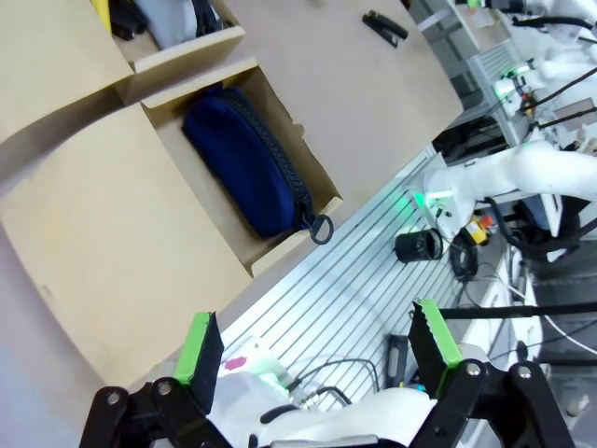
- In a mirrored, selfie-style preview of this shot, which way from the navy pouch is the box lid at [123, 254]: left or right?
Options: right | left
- right
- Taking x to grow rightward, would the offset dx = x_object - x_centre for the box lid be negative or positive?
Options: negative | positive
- negative
